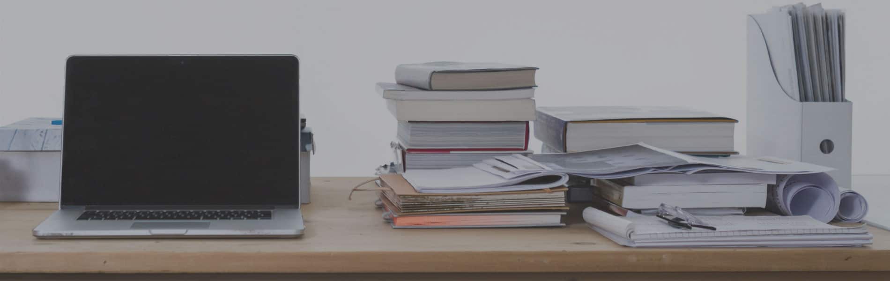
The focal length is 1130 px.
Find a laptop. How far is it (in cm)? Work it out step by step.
Position in the image: (181, 149)
Edges: (63, 159), (298, 135)
Size in the image = sqrt((298 - 63)^2 + (159 - 135)^2) = 236 px
Real size: about 35.0 cm
Distance from the camera = focal length * real size / size in the image = 1130 * 35.0 / 236 = 167.6 cm
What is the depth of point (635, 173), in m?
1.61
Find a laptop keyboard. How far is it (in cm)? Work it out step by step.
Position in the image: (175, 215)
Edges: (77, 217), (271, 213)
Size in the image = sqrt((271 - 77)^2 + (217 - 213)^2) = 194 px
Real size: about 27.6 cm
Distance from the camera = focal length * real size / size in the image = 1130 * 27.6 / 194 = 160.8 cm
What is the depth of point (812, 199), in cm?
168.4
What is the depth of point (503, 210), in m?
1.61
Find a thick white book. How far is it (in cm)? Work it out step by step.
Position in the image: (634, 129)
Edges: (534, 123), (733, 131)
Size in the image = sqrt((733 - 534)^2 + (131 - 123)^2) = 199 px
Real size: about 31.9 cm
Distance from the camera = focal length * real size / size in the image = 1130 * 31.9 / 199 = 181.1 cm
